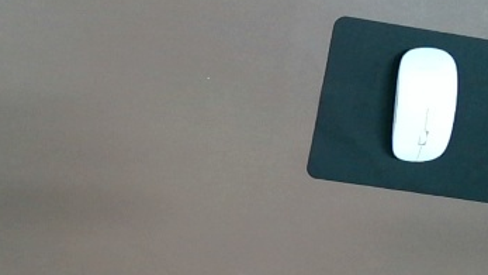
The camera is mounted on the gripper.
What is the longest measurement of the mouse? Round it. Answer: 4 inches
Range to the mouse? Round it. Answer: 21 inches
Measured side to side, is the mouse larger than 5 inches? Reply YES or NO. Answer: NO
